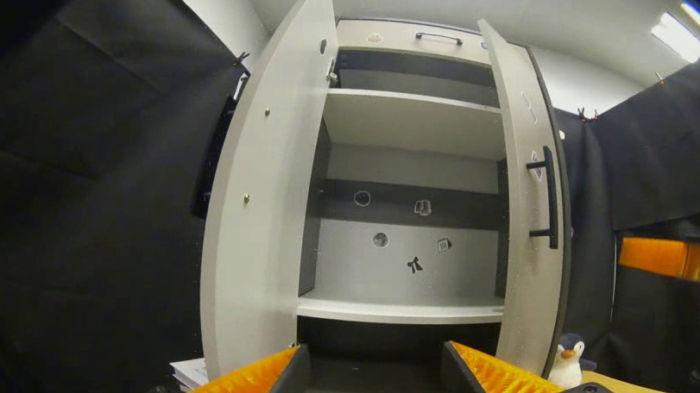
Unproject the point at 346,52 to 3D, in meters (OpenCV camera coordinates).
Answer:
(-0.017, -0.389, 0.570)

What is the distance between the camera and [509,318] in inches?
10.09

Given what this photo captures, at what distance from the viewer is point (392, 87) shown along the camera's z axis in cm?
68.7

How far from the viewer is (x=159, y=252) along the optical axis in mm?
719

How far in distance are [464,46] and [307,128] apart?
1.562ft

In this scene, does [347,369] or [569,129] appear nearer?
[347,369]

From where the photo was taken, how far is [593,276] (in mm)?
837

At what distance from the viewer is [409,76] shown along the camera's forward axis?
62.8 cm

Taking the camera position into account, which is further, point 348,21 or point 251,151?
point 348,21

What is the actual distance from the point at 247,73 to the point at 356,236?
3.718 feet

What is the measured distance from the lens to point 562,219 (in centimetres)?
37.4

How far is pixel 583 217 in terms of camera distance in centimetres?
92.4

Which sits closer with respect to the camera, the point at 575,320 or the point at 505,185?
the point at 505,185

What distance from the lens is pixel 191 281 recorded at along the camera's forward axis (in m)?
0.848

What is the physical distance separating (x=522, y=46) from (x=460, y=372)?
30.07 inches

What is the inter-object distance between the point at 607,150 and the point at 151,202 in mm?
1955

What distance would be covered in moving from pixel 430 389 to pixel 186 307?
2.796 ft

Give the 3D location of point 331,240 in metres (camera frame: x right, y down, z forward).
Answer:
(-0.048, 0.122, 0.677)

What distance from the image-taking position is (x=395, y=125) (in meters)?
0.602

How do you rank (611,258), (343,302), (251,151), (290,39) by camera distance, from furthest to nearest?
(611,258)
(343,302)
(290,39)
(251,151)

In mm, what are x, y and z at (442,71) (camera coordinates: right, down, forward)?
(215, -355, 589)

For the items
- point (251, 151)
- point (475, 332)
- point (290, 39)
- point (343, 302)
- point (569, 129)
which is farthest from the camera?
point (569, 129)

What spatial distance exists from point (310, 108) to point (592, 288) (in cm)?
137.0
